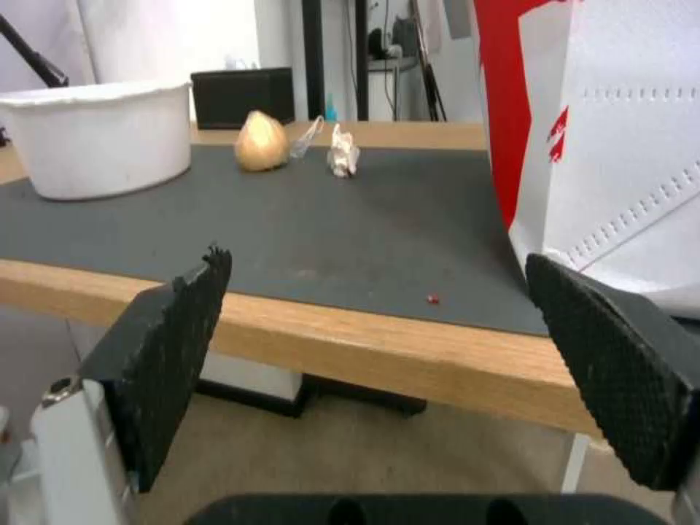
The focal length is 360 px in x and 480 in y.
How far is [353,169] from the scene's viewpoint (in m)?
0.465

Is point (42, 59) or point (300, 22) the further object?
point (300, 22)

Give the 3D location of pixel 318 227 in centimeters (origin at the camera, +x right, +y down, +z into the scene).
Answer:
(-3.1, -2.5, 34.7)

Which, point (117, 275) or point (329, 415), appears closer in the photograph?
point (117, 275)

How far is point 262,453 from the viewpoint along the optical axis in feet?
3.454

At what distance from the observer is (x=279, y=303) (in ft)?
0.823

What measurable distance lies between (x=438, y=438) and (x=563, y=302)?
1.097 metres

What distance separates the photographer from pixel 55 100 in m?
0.379

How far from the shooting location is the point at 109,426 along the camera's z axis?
0.239 feet

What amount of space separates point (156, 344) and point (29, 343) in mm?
1375

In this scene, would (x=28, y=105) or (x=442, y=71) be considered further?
(x=442, y=71)

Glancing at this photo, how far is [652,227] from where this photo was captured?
0.641ft

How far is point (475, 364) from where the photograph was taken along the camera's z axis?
19.5 cm

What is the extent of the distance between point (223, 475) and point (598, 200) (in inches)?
41.57

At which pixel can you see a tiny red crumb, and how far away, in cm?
[434,298], 24.3 cm

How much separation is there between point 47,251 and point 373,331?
0.320 m

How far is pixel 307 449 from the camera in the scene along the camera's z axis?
3.495 feet

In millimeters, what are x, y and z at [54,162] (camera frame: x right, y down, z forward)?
(-349, -88, 414)
